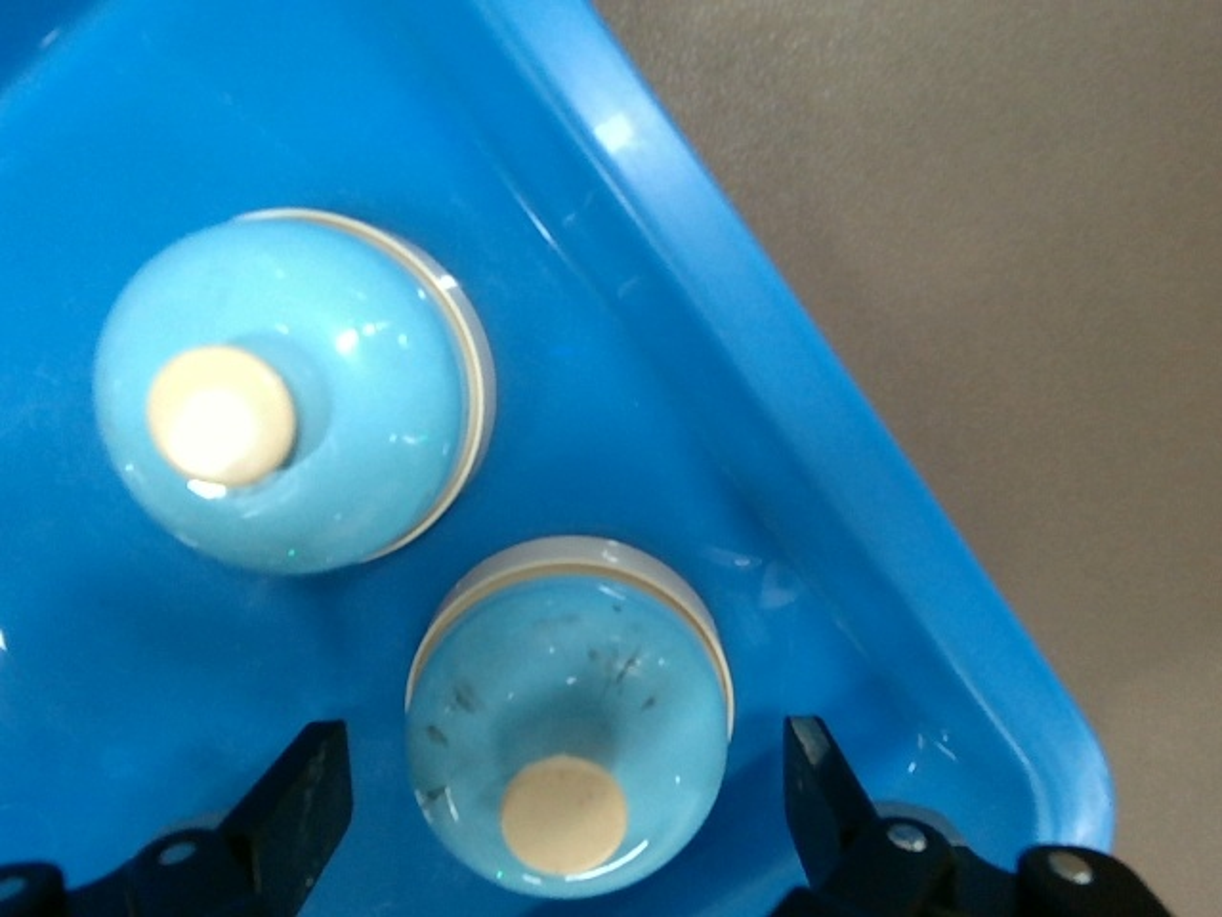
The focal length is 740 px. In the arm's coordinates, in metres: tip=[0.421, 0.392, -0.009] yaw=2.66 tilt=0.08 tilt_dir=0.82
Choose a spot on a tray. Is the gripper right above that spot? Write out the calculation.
Tray: at (680, 419)
Going straight down, the gripper lands at: (566, 730)
Offset right in the picture: about 0.024 m
Offset up in the picture: about 0.070 m
Picture right, in the arm's axes = (cos(yaw), sin(yaw)) = (cos(2.66), sin(2.66)) = (-0.886, 0.463)
Picture up, in the arm's axes = (-sin(yaw), cos(yaw)) = (-0.463, -0.886)
Move = offset right * picture right + offset up * picture up = 0.024 * (-0.886, 0.463) + 0.070 * (-0.463, -0.886) = (-0.054, -0.051) m
New position = tip + move = (0.421, 0.392) + (-0.054, -0.051) = (0.367, 0.341) m
Distance to move = sqrt((-0.054)^2 + (-0.051)^2) = 0.074 m
Lined up (within 0.02 m)? 0.074 >= 0.02, so no
